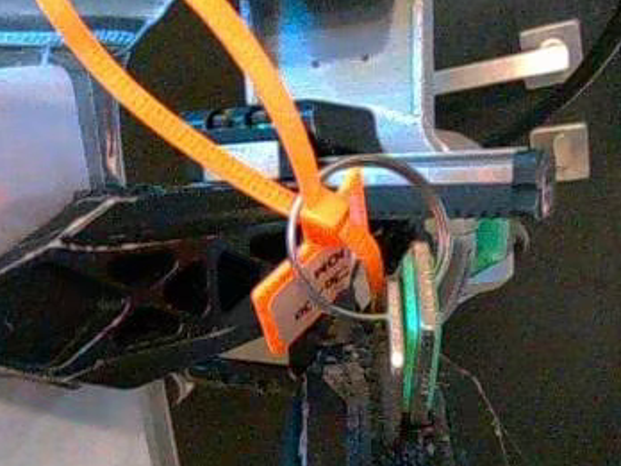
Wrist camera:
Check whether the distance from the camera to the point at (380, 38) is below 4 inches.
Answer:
nope
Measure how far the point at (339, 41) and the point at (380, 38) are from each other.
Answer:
0.4 inches
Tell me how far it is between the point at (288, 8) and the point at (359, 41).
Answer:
0.8 inches
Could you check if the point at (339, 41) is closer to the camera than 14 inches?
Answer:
yep
